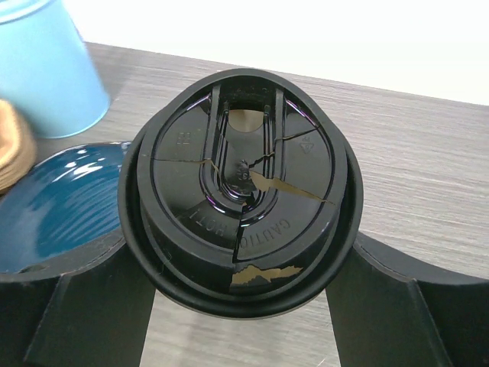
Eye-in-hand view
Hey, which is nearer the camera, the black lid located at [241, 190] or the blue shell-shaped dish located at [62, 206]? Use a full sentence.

Weighing the black lid located at [241, 190] against the blue shell-shaped dish located at [62, 206] for camera distance, the nearer is the black lid.

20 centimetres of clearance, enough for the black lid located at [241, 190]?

yes

